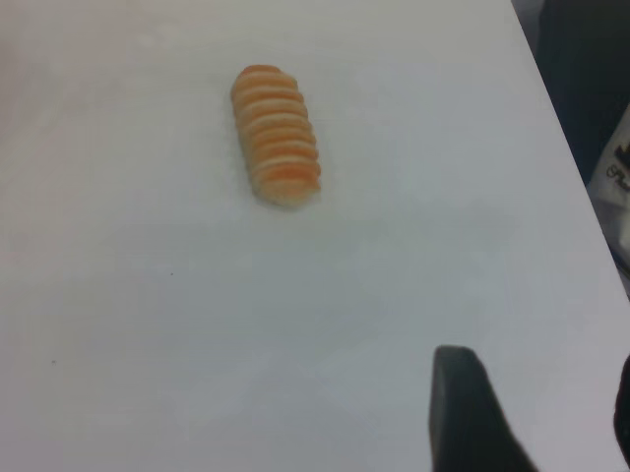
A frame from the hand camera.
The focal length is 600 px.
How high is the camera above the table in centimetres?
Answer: 42.4
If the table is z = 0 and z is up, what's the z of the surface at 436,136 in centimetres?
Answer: 0.0
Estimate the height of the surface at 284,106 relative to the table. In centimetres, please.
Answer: 3.8
